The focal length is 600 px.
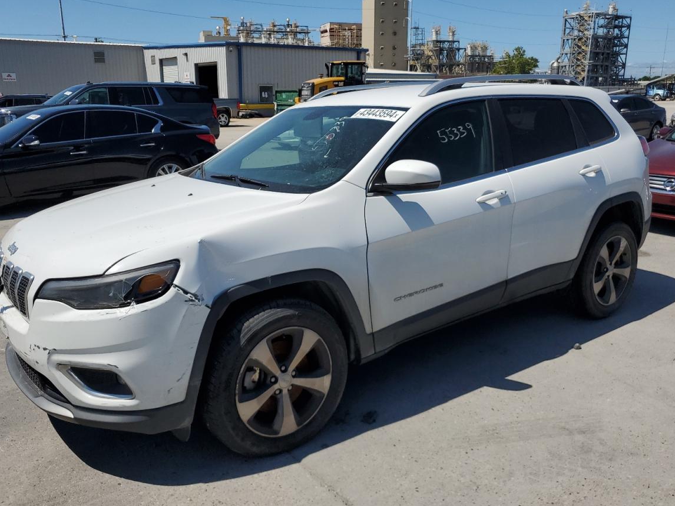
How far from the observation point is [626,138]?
4.63 metres

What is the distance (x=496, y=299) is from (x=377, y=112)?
1392 mm

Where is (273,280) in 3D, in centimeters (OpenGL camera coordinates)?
(-30, -13, -275)

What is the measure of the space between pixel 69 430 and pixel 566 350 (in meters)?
3.18

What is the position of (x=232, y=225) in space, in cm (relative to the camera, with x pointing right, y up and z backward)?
(-48, 12, -272)

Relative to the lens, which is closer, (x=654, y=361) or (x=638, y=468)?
(x=638, y=468)

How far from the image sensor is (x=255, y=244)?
107 inches

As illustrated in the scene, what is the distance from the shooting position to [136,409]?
8.29 feet

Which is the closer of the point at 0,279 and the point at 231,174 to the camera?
the point at 0,279

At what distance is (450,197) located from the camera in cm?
344

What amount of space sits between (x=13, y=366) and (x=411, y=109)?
2.50m

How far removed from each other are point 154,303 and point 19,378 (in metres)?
0.95

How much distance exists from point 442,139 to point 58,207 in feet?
7.56

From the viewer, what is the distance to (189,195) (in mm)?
3255

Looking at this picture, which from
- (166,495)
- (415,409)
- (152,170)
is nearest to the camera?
(166,495)

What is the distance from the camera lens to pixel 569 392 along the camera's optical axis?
3.58 meters

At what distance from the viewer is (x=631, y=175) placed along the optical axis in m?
4.51

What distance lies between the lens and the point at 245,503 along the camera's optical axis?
103 inches

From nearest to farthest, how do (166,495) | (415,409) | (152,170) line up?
(166,495) < (415,409) < (152,170)

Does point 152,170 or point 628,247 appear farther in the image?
point 152,170

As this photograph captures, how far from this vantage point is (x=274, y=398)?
2.90 m

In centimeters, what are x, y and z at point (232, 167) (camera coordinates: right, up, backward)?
(-67, 55, -382)

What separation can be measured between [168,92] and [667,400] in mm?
14599
